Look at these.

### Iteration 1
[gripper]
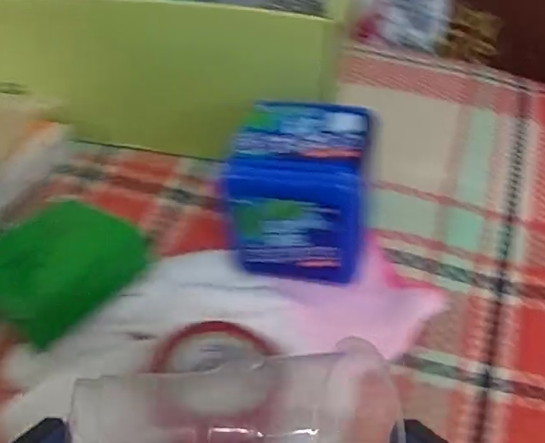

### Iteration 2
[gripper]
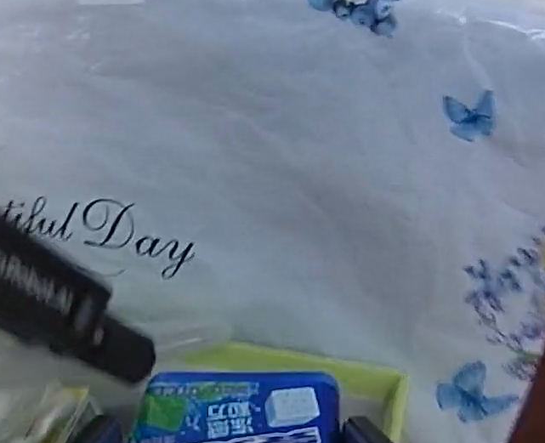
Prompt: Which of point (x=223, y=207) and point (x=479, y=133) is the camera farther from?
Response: point (x=223, y=207)

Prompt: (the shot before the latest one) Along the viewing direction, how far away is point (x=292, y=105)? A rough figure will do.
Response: 0.27 meters

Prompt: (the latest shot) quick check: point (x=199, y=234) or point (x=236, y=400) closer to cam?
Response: point (x=236, y=400)

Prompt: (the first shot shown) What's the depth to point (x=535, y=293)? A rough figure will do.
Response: 0.27 meters

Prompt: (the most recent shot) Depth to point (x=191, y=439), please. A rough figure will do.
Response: 0.12 meters

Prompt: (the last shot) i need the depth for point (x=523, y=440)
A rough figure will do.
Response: 0.27 meters

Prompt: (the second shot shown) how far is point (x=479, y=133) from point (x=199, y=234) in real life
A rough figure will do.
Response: 0.12 meters

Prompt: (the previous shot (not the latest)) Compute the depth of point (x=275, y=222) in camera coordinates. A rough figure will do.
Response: 0.24 meters

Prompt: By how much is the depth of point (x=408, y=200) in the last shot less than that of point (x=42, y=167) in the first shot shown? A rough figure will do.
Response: 0.06 meters

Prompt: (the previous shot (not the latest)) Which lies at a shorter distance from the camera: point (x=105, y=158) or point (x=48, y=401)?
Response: point (x=48, y=401)

